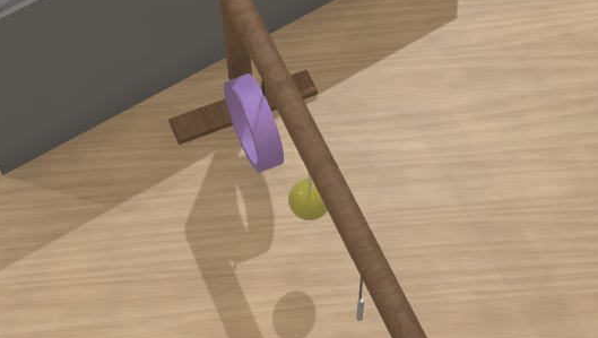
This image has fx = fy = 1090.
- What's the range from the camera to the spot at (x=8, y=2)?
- 125.0 cm
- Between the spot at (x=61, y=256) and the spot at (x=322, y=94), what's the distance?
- 32.8 cm
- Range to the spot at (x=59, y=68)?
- 105.9 cm
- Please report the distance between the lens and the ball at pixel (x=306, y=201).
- 98.6 cm
